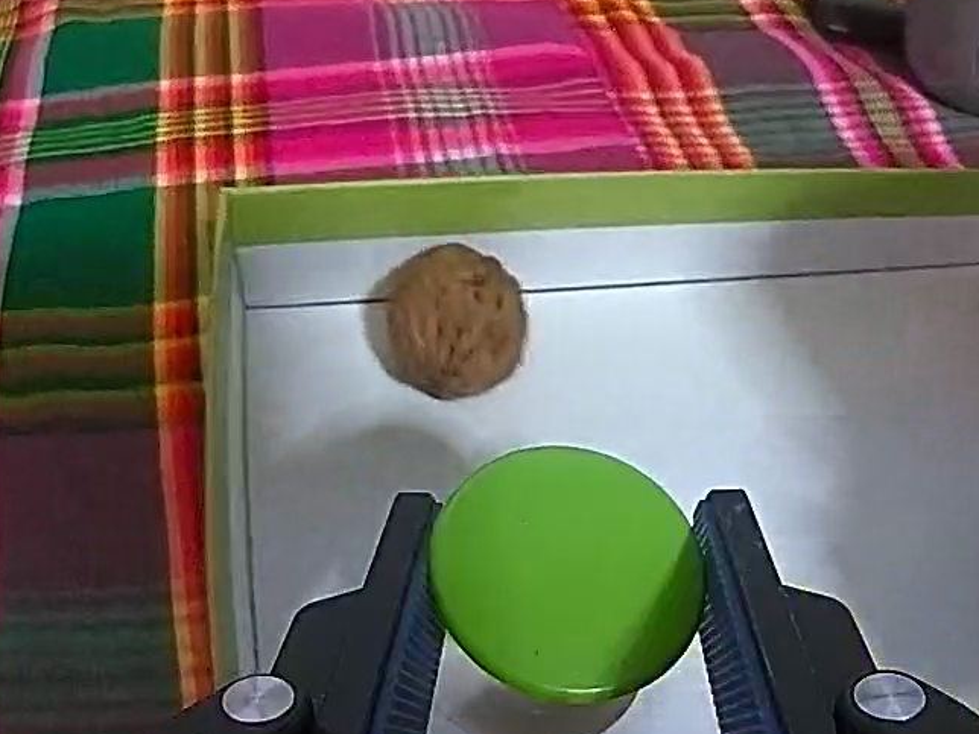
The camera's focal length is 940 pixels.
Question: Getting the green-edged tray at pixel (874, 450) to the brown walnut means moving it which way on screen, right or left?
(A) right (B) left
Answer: (B)

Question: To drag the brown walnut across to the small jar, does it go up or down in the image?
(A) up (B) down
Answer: (B)

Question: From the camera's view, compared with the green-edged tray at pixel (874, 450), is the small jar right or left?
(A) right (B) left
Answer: (B)

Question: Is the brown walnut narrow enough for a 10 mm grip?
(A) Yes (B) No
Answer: (B)

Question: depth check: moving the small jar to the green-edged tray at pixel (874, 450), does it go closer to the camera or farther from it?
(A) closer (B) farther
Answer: (B)

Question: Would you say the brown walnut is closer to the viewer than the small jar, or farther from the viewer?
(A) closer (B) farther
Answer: (B)

